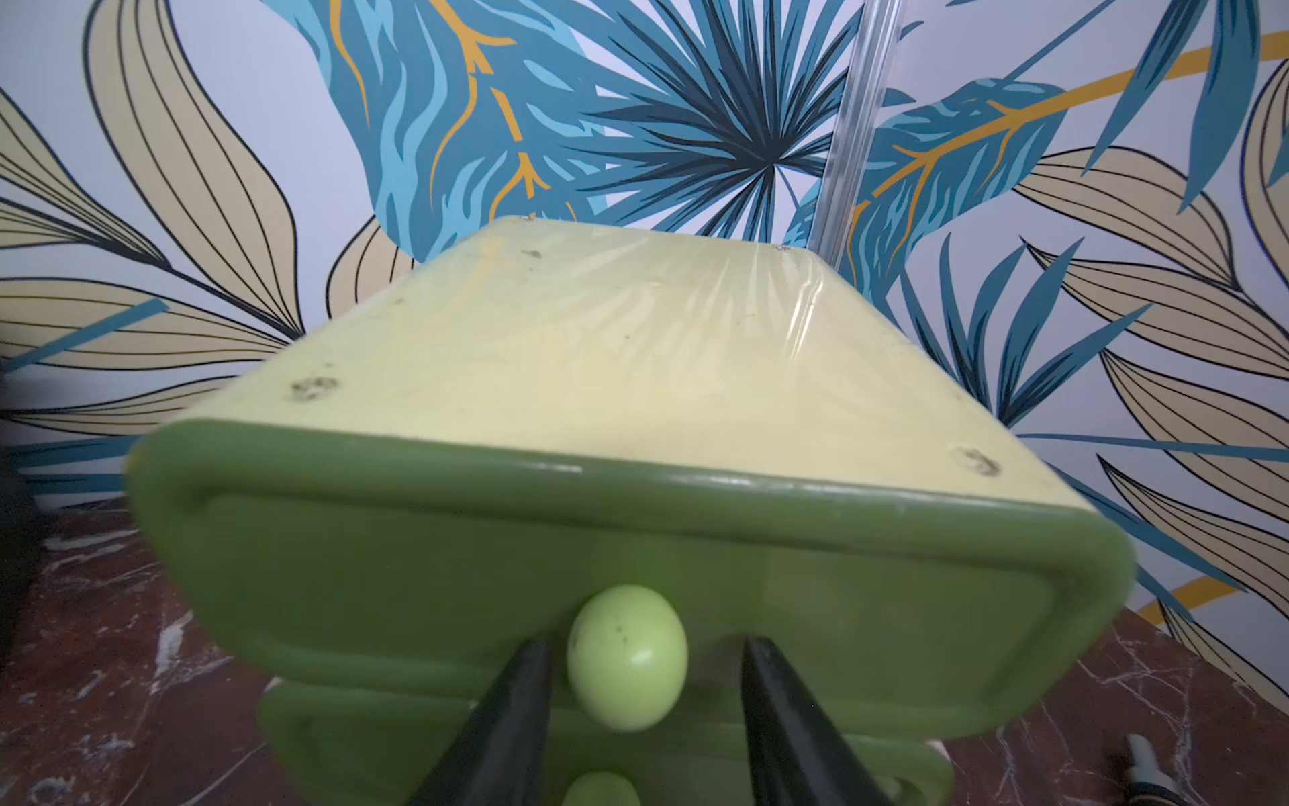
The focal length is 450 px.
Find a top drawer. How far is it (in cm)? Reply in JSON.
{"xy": [628, 551], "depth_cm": 8.6}
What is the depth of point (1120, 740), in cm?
27.9
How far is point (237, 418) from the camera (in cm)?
8.1
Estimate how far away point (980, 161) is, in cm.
46.3
